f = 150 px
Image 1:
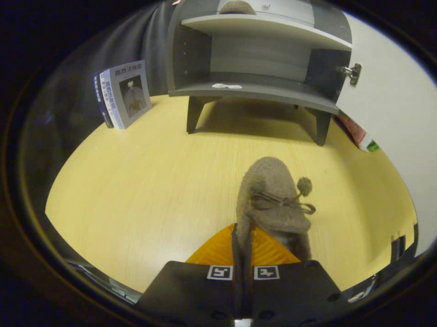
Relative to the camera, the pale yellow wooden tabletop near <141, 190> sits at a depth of 0.24 m.
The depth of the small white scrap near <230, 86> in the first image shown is 0.26 m.
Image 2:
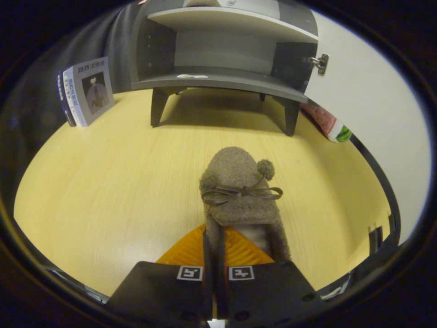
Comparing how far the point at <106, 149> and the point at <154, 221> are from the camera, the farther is the point at <106, 149>.
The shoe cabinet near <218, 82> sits 0.23 m from the camera.
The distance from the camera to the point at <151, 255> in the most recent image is 0.13 m.
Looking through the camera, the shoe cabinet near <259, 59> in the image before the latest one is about 0.39 m away.
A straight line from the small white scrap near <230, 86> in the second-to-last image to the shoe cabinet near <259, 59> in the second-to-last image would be 0.30 m long.
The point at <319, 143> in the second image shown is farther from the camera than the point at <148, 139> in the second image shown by 0.07 m.
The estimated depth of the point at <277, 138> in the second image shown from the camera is 0.34 m.
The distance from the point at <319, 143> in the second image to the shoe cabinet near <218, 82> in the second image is 0.32 m.
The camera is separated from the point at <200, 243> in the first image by 0.18 m.
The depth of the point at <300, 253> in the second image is 0.15 m.
